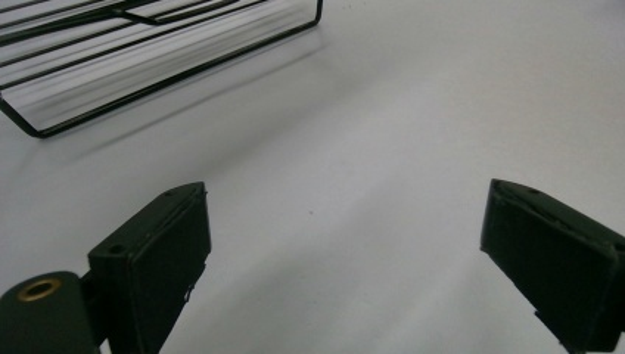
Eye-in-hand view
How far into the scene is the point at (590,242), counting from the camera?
~62 millimeters
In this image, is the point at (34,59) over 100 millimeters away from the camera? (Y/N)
Y
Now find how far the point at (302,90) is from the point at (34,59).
~181 millimeters
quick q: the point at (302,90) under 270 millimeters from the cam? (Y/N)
Y
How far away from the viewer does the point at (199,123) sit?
~186 millimeters
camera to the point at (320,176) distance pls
~167 millimeters
